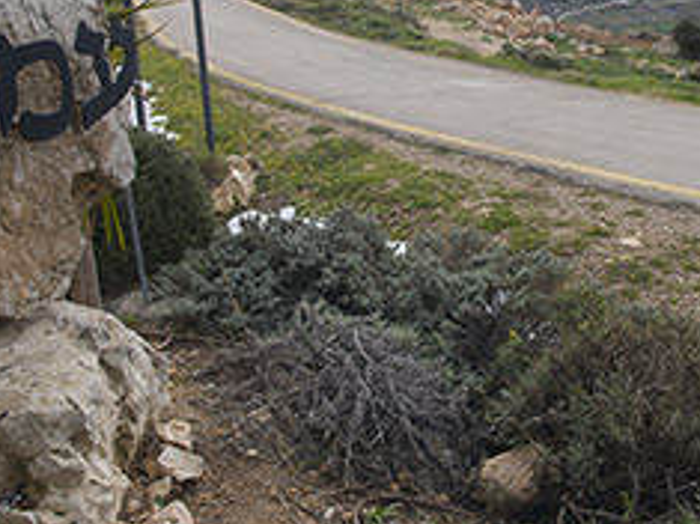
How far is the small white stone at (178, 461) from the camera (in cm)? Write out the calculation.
Endpoints: (156, 463), (204, 463)
Actual size ≈ 20.6 cm
Apparent size = 204 - 156 = 48 px
Focal length ≈ 870 px
Distance from the camera = focal length · actual size / apparent size = 870 · 20.6 / 48 = 373.4 cm
